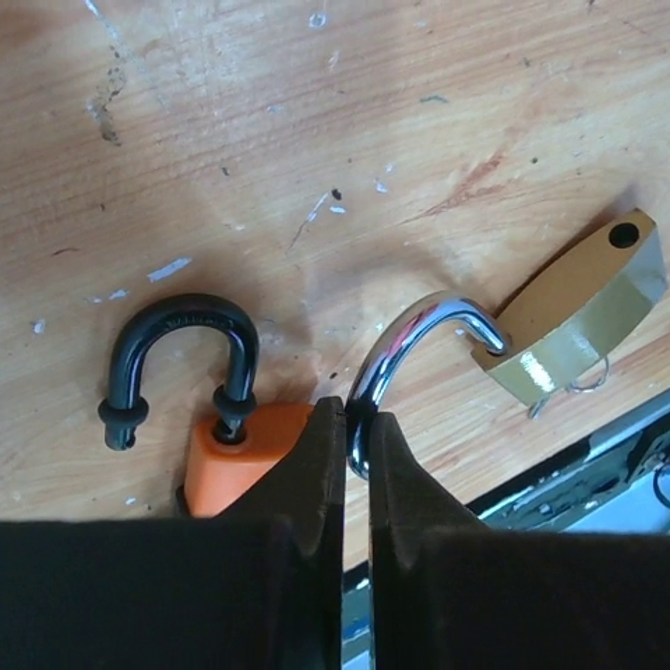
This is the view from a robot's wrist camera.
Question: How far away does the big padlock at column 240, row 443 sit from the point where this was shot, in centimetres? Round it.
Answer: Roughly 15 cm.

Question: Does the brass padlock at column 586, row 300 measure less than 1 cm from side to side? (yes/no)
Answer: No.

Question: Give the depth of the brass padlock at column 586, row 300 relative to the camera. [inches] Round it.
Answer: Roughly 7 in.

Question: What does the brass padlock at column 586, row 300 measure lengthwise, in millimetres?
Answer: Roughly 65 mm.

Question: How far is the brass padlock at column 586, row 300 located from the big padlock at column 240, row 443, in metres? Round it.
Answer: Roughly 0.11 m.

